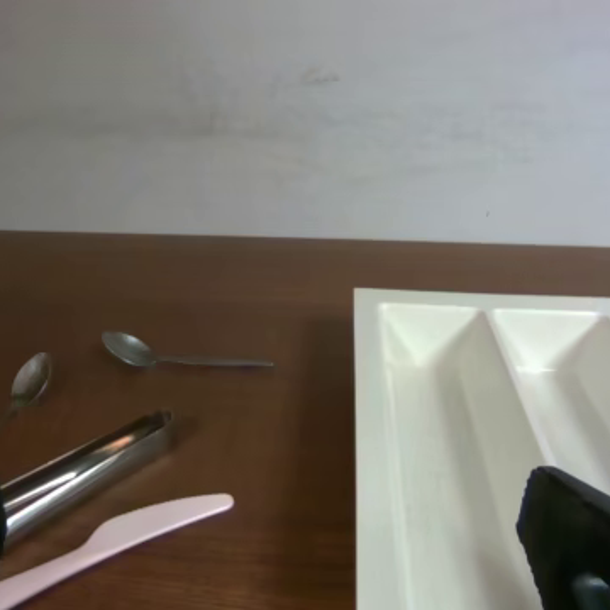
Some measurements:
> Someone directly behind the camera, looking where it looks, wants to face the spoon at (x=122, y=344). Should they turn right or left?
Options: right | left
left
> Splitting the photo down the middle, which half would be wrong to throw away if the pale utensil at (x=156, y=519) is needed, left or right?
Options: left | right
left
